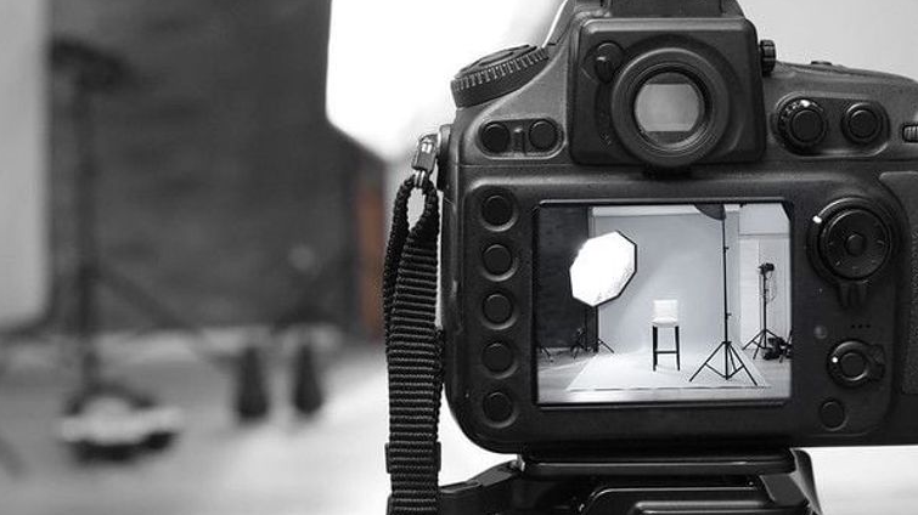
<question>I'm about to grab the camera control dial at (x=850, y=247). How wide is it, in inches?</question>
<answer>0.9 inches</answer>
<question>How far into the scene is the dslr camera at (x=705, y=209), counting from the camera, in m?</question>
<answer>0.511 metres</answer>
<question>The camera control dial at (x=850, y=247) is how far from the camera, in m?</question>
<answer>0.513 metres</answer>
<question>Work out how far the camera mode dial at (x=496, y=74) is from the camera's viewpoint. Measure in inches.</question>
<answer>20.6 inches</answer>
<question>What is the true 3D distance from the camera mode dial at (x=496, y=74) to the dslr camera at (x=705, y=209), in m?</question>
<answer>0.067 metres</answer>
